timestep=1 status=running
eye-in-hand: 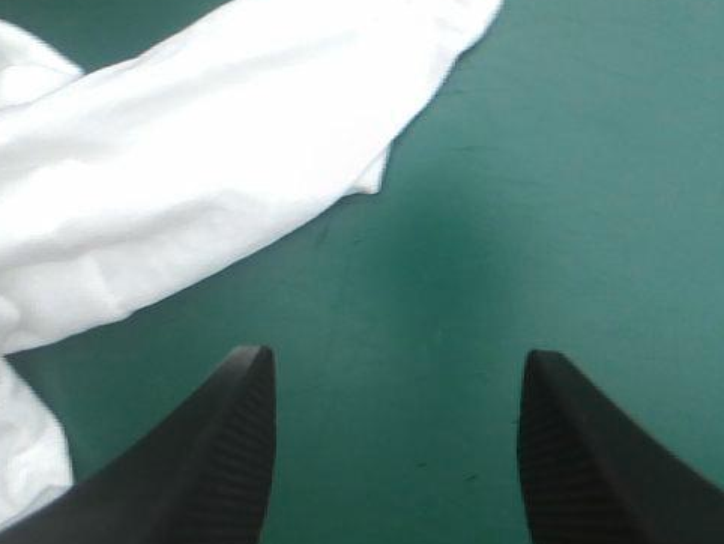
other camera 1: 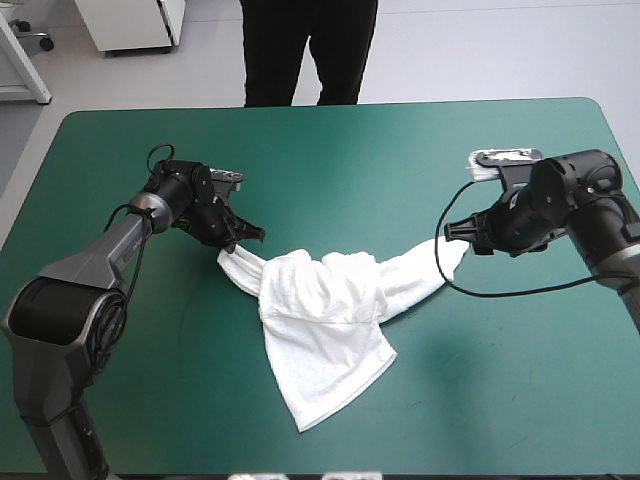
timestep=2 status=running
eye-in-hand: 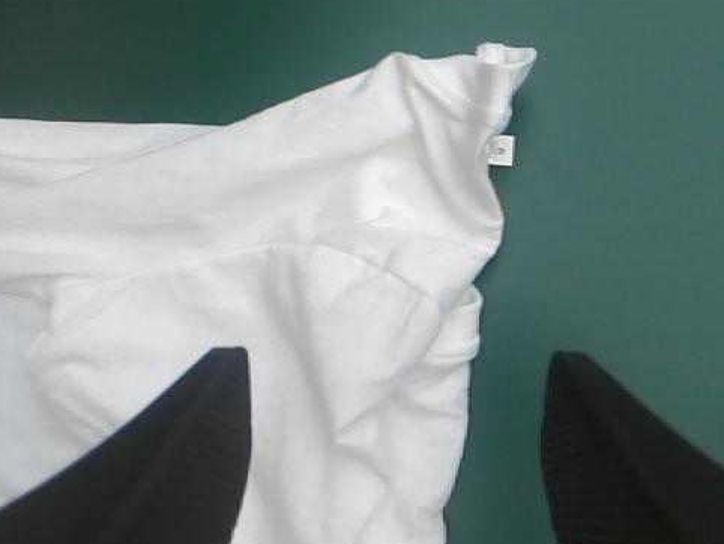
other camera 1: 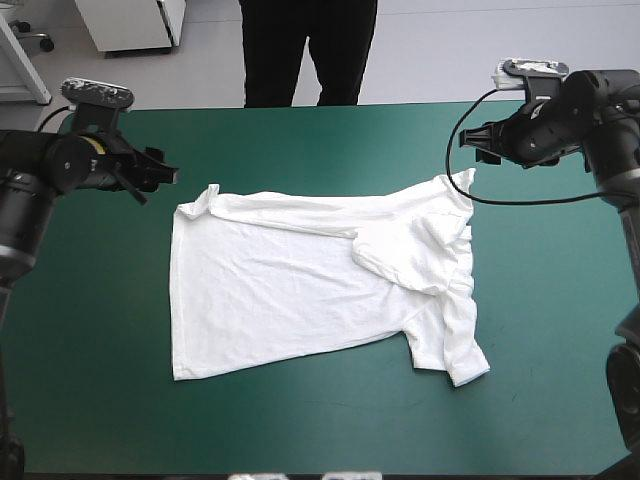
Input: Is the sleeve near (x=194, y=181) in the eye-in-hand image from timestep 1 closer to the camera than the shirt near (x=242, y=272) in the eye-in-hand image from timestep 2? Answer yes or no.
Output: yes
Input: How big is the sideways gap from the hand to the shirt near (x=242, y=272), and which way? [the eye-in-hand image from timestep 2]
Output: left 7.5 centimetres
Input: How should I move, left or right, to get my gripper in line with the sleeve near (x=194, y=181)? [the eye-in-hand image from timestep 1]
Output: left
